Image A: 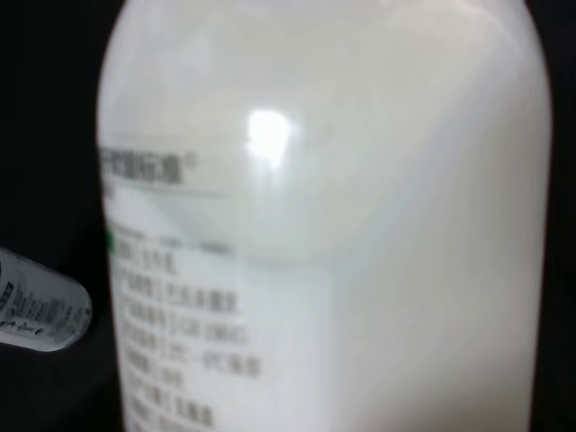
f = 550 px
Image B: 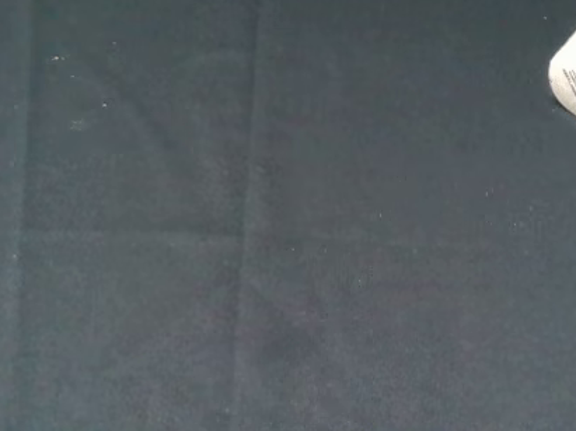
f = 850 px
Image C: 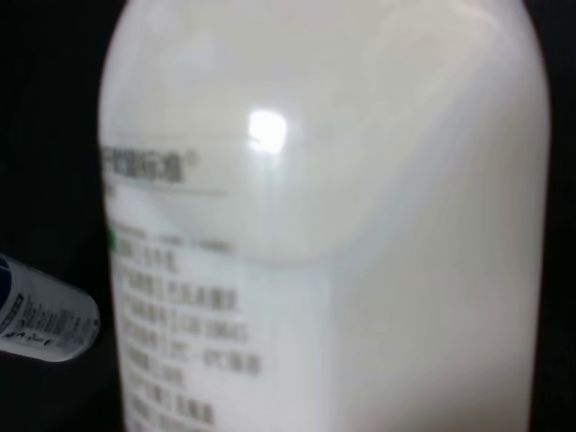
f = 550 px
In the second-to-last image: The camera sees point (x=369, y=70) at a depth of 47 centimetres.
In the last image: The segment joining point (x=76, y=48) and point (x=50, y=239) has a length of 17 centimetres.
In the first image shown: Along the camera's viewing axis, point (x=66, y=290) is 34 centimetres out.
